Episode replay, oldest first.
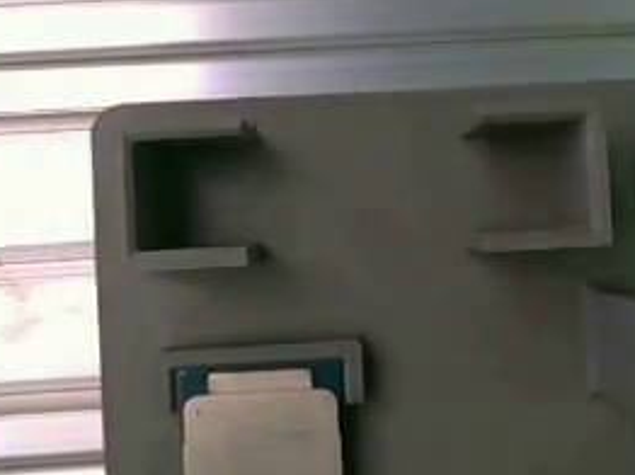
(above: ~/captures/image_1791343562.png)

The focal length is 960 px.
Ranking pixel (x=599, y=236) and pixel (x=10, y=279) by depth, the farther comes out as pixel (x=10, y=279).
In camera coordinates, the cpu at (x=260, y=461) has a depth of 26.9cm.
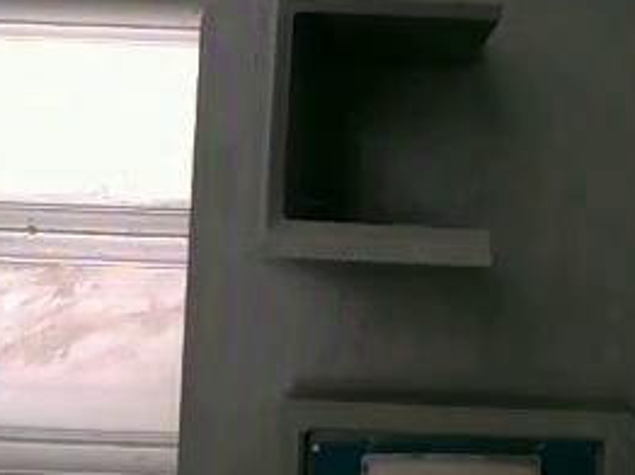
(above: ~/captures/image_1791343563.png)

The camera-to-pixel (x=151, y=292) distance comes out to 17.5cm.
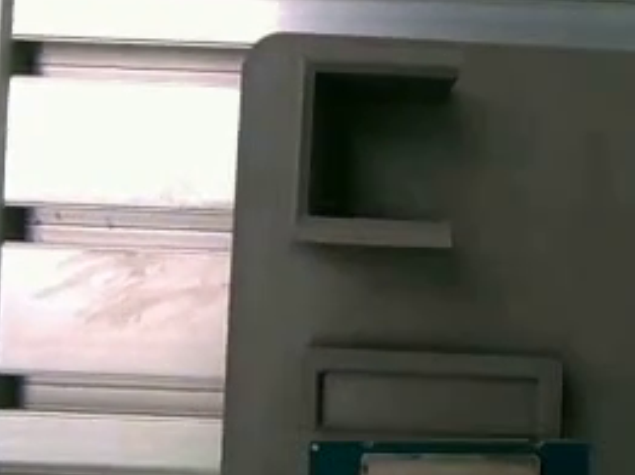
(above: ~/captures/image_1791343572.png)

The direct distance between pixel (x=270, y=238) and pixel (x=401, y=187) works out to 3.3cm.
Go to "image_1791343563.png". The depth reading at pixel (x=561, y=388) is 16.5cm.
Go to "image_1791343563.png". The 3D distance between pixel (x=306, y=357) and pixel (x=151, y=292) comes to 3.1cm.
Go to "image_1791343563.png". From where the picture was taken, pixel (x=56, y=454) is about 17.8cm away.
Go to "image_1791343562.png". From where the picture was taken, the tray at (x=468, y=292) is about 28.2cm away.
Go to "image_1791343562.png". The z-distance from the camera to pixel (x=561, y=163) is 26.8cm.
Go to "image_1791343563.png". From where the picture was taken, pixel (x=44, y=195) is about 17.6cm away.
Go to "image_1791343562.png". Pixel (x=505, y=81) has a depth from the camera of 28.7cm.
